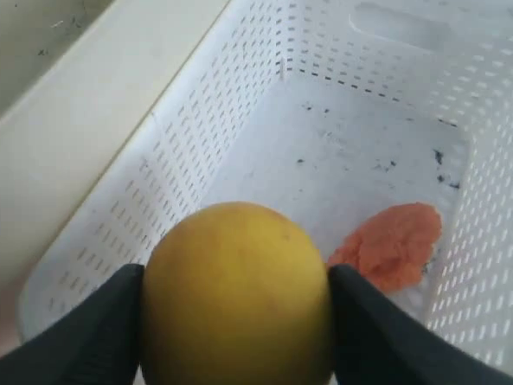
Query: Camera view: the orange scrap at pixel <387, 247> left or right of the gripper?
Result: right
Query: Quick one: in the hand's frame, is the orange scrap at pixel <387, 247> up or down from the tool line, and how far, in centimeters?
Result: 2.4 down
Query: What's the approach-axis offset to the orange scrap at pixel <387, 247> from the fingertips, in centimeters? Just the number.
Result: 6.6
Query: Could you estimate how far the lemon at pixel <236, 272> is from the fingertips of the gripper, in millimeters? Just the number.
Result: 30
